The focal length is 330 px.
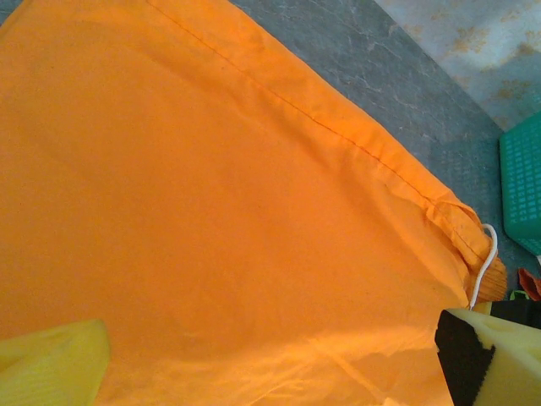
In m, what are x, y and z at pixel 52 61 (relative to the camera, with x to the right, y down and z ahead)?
(-0.129, -0.086, 0.200)

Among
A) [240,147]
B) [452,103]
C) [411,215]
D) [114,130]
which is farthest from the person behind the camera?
[452,103]

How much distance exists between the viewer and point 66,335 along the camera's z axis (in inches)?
3.14

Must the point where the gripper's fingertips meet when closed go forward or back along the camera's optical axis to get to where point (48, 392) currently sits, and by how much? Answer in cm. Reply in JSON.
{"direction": "back", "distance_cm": 2.2}

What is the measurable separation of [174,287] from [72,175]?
0.291ft

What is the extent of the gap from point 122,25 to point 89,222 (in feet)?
0.46

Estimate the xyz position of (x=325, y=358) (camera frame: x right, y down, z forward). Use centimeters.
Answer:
(4.5, 11.5, 24.8)

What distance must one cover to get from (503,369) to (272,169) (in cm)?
21.6

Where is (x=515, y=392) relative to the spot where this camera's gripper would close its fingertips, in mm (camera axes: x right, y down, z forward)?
(48, 3, -28)

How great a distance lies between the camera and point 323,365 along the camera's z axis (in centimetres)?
24.5

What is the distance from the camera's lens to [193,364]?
0.20m

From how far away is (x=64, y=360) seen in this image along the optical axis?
7.6 centimetres

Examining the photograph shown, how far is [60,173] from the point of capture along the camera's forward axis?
7.32 inches

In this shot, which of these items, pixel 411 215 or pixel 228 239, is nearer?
pixel 228 239

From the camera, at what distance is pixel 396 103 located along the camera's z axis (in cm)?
42.7

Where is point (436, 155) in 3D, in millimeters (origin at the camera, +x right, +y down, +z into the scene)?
(236, -67, 458)

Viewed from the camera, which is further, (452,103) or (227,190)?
(452,103)

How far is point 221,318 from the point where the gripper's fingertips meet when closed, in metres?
0.13

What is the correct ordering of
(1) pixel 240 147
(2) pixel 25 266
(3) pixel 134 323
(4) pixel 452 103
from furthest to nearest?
(4) pixel 452 103 > (1) pixel 240 147 > (3) pixel 134 323 > (2) pixel 25 266

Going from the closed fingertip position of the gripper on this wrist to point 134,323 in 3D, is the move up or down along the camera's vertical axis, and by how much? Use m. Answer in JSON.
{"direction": "down", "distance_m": 0.033}

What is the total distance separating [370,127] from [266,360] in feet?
0.76

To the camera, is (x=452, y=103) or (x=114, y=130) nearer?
(x=114, y=130)

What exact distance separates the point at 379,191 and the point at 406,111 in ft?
0.57

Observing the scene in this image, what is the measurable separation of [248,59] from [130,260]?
0.18 metres

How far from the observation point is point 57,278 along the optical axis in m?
0.17

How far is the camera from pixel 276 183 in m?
0.27

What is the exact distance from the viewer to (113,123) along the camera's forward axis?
212 mm
